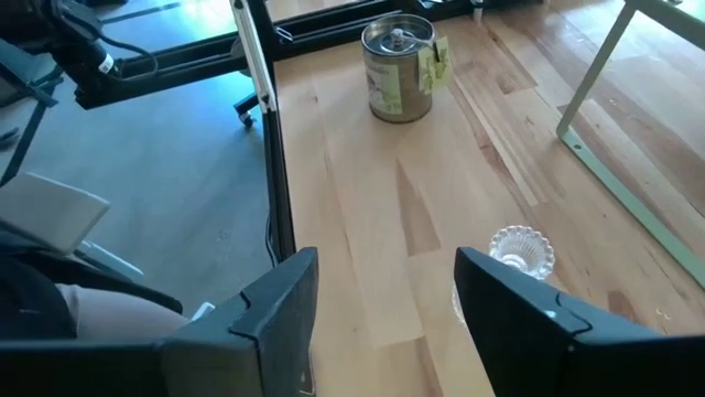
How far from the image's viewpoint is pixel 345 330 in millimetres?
300

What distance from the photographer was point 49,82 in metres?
2.264

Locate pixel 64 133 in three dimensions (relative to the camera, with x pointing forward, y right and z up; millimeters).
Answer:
(1872, -1568, 343)

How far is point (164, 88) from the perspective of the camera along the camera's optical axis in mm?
530

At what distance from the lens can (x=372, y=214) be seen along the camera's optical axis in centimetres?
36.0

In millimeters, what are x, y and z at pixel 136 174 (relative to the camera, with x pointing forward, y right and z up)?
(1602, -1011, 108)

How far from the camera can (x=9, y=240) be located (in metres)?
0.509

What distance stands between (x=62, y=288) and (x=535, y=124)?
2.233ft

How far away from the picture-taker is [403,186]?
1.229 feet

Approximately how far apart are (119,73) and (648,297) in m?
0.701

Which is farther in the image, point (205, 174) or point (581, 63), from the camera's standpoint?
point (205, 174)

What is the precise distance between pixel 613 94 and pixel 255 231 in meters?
1.199

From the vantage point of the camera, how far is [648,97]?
15.66 inches

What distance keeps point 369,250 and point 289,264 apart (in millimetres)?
251

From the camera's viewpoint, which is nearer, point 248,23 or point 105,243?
point 248,23

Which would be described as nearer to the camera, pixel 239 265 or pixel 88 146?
pixel 239 265

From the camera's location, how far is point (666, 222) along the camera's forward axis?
0.315 metres

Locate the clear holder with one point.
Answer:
(520, 253)
